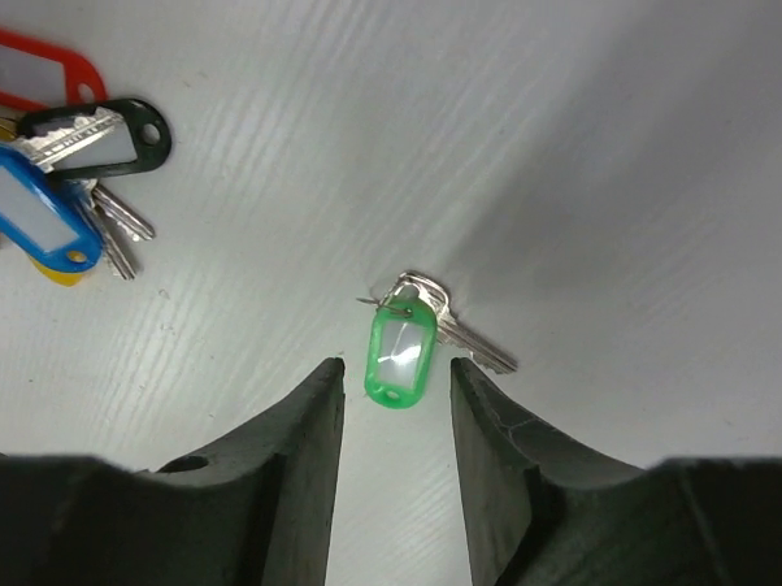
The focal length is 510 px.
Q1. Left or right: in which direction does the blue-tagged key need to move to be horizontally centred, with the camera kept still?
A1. right

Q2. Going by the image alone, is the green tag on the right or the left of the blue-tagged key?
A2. right

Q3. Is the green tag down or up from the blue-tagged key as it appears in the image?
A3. down

